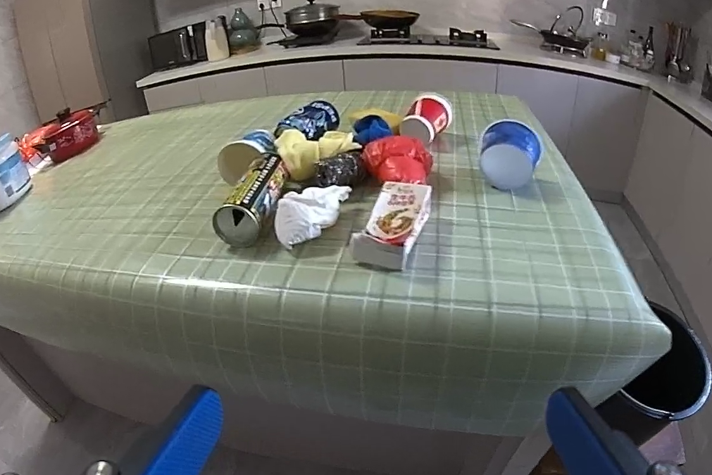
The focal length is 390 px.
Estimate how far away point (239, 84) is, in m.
1.857
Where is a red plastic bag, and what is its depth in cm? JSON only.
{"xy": [403, 159], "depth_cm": 43.6}
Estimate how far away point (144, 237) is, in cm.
41.9
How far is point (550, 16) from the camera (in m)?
1.777
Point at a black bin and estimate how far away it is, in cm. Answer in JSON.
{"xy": [674, 388], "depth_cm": 53.1}
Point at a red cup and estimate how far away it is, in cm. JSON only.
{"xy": [428, 116], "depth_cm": 53.8}
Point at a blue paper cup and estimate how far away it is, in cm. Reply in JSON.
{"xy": [509, 145], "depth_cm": 41.8}
